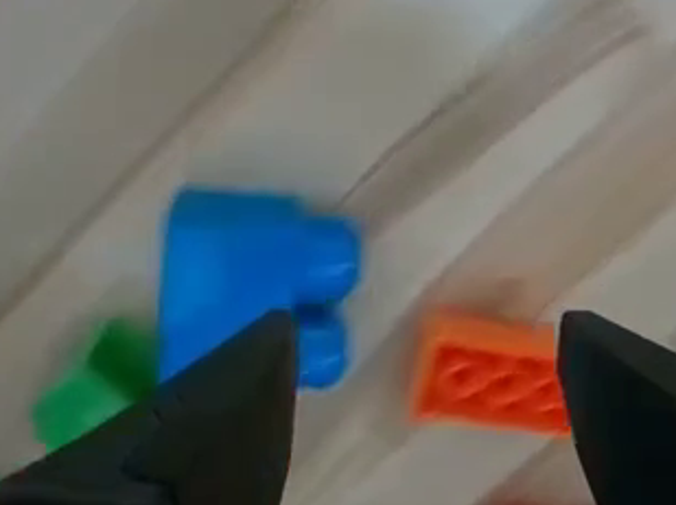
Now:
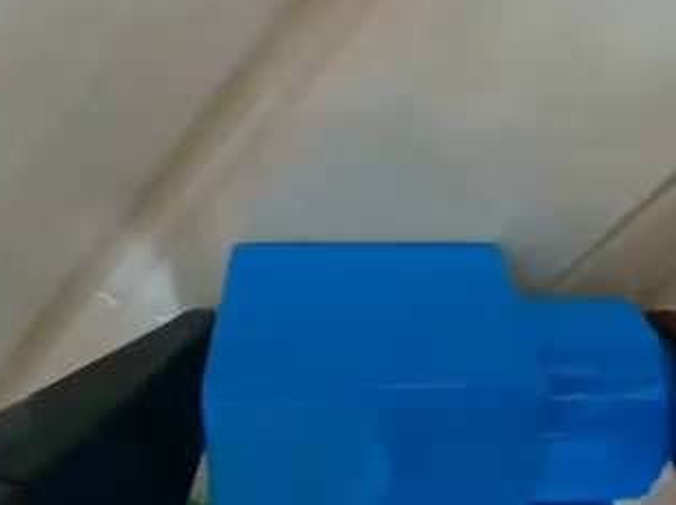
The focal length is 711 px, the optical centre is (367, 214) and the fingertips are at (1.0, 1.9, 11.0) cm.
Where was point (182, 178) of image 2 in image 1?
[150, 162]
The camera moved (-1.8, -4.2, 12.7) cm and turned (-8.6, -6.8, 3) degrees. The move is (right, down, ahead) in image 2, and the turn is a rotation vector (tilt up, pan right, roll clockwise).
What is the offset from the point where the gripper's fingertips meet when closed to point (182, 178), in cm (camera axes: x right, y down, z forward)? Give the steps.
In image 1: (150, 162)
Lens distortion: small
Corrected for the turn = (150, 162) rotated by (8.6, 6.8, -3) degrees = (231, 65)
Disparity in y = 65 - 178 = -113 px
Pixels from centre = 65 - 214 = -149 px
Depth = (focal length · move down - pixels from centre · move ahead) / disparity = (711 · (-4.2) - (-149) · 12.7) / (-113) = (-2986.2 - (-1892.3)) / (-113) = -1093.9 / (-113) = 9.7 cm
Right of the camera = (x - centre x) · depth / focal length = (182 - 367) · 9.7 / 711 = -2.5 cm
Down from the camera = (y - centre y) · depth / focal length = (178 - 214) · 9.7 / 711 = -0.5 cm
From the fingertips = (right, down, depth) - fingertips = (-2.5, -0.5, 9.7) - (1.0, 1.9, 11.0) = (-3.5, -2.4, -1.3) cm
Between the fingers? no
